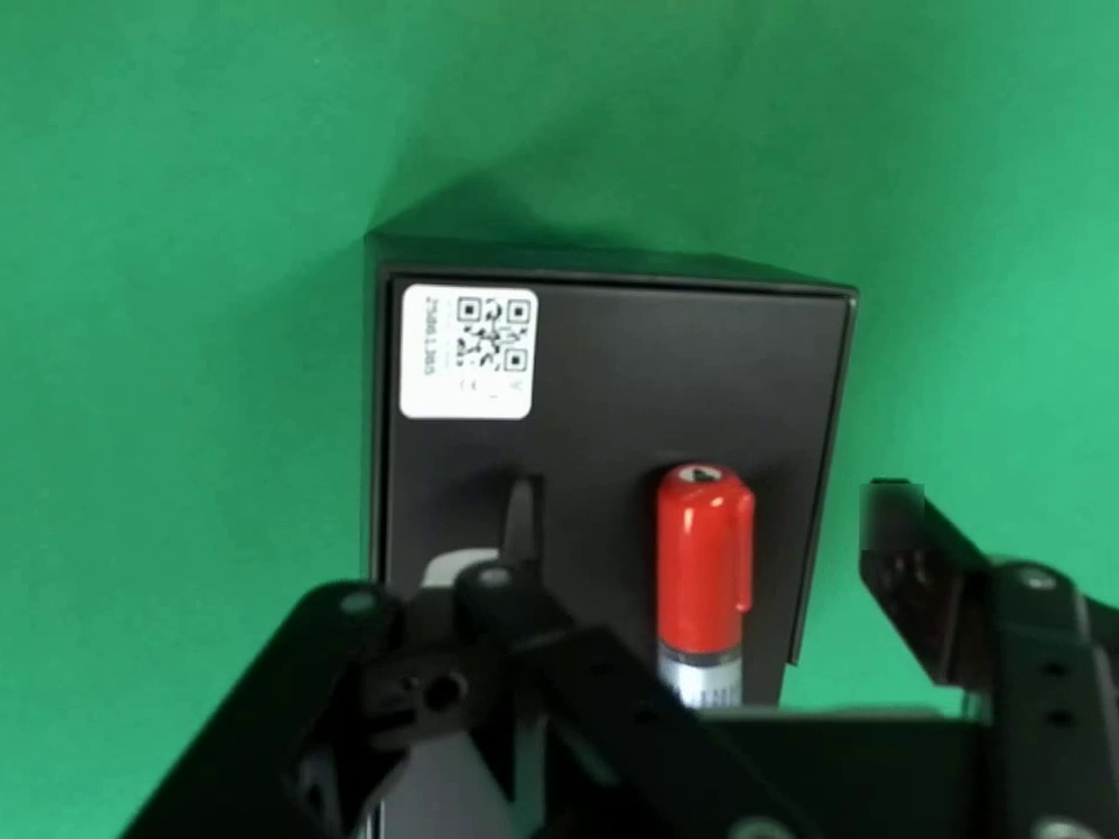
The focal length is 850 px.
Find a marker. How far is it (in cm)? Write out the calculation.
Position in the image: (705, 499)
Edges: (657, 584), (751, 586)
Apparent span = sqrt((751 - 657)^2 + (586 - 584)^2) = 94 px
Actual span: about 2.0 cm
Distance = focal length * actual span / apparent span = 850 * 2.0 / 94 = 18.1 cm
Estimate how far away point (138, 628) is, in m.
0.240
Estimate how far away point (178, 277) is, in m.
0.218
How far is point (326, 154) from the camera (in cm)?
21.9
